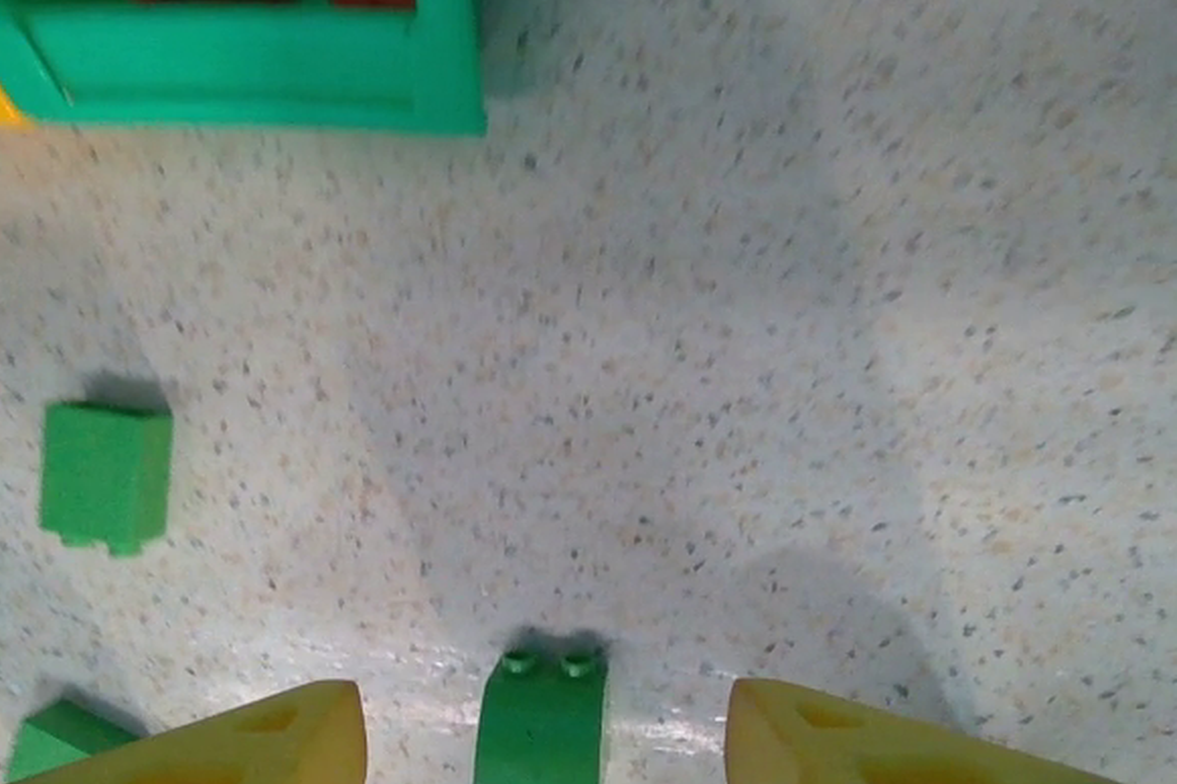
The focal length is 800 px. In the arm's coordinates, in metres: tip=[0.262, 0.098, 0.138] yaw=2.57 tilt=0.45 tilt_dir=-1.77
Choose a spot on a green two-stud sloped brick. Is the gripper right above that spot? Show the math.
Green two-stud sloped brick: pixel (541, 736)
Spot straight below the gripper: (620, 532)
Gap right in the image ~ -0.018 m
Gap up in the image ~ -0.048 m
Image right, in the arm's axes = (cos(yaw), sin(yaw)) = (cos(2.57), sin(2.57)) = (-0.841, 0.541)
Image up, in the arm's axes = (-sin(yaw), cos(yaw)) = (-0.541, -0.841)
Move = gap right * image right + gap up * image up = -0.018 * (-0.841, 0.541) + (-0.048) * (-0.541, -0.841) = (0.041, 0.031) m
New position = tip + move = (0.262, 0.098) + (0.041, 0.031) = (0.303, 0.129) m
Distance to move = sqrt(0.041**2 + 0.031**2) = 0.051 m
Lined up (within 0.02 m)? 0.051 >= 0.02, so no
